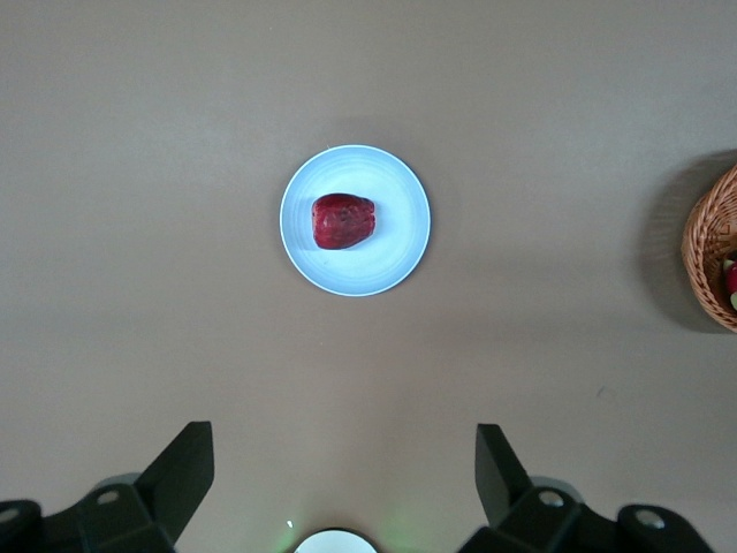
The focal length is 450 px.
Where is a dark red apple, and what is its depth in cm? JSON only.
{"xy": [343, 221], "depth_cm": 54.8}
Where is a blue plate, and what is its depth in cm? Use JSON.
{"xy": [362, 270], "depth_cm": 61.9}
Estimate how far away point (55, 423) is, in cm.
69.2
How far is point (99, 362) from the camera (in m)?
0.67
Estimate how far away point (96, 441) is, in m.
0.69
